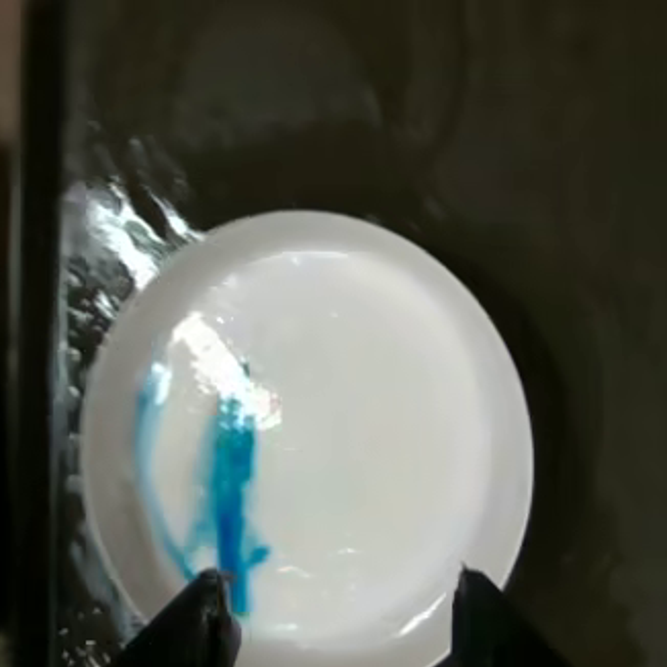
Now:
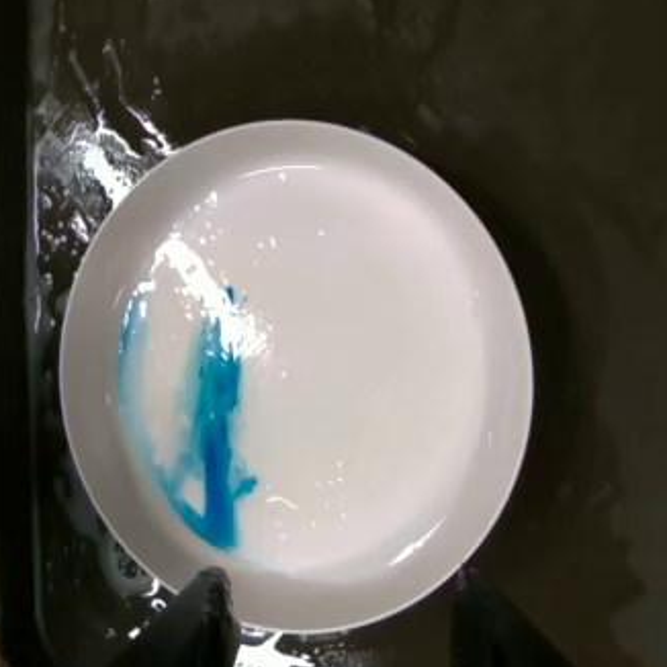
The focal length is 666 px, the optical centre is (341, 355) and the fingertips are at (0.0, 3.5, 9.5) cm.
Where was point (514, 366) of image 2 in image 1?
[516, 443]
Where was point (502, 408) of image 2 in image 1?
[505, 482]
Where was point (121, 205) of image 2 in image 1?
[145, 285]
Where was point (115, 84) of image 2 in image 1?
[140, 175]
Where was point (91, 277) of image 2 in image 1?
[114, 350]
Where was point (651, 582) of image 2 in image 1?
[651, 652]
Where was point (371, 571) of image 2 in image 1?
[379, 642]
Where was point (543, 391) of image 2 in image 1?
[543, 467]
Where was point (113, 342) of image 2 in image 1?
[133, 412]
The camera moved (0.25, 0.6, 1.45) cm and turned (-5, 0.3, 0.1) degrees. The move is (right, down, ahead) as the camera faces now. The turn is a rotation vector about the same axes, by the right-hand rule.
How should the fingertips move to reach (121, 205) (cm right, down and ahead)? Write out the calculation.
Same point in image 1: (145, 285)
Lens distortion: small
With the camera's turn undone = (145, 285) rotated by (5, -0.3, -0.1) degrees = (138, 226)
Parallax in y = 226 - 205 = 21 px
Pixels from centre = 226 - 355 = -129 px
Depth = (focal length × move down - pixels from centre × move ahead) / parallax = (666 × 0.6 - (-129) × 1.45) / 21 = (399.6 - (-187.05)) / 21 = 586.65 / 21 = 27.9 cm
Right of the camera = (x - centre x) × depth / focal length = (121 - 341) × 27.9 / 666 = -9.2 cm
Down from the camera = (y - centre y) × depth / focal length = (205 - 355) × 27.9 / 666 = -6.3 cm
Offset = (right, down, depth) - fingertips = (-9.2, -6.3, 27.9) - (0.0, 3.5, 9.5) = (-9.2, -9.8, 18.4) cm
Would closing now pinch that exact spot? no
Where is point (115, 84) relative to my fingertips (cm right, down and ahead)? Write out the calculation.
Same point in image 1: (140, 175)
Lens distortion: small
With the camera's turn undone = (140, 175) rotated by (5, -0.3, -0.1) degrees = (130, 111)
Parallax in y = 111 - 84 = 27 px
Pixels from centre = 111 - 355 = -244 px
Depth = (focal length × move down - pixels from centre × move ahead) / parallax = (666 × 0.6 - (-244) × 1.45) / 27 = (399.6 - (-353.8)) / 27 = 753.4 / 27 = 27.9 cm
Right of the camera = (x - centre x) × depth / focal length = (115 - 341) × 27.9 / 666 = -9.5 cm
Down from the camera = (y - centre y) × depth / focal length = (84 - 355) × 27.9 / 666 = -11.4 cm
Offset = (right, down, depth) - fingertips = (-9.5, -11.4, 27.9) - (0.0, 3.5, 9.5) = (-9.5, -14.9, 18.4) cm
Would closing now pinch that exact spot? no
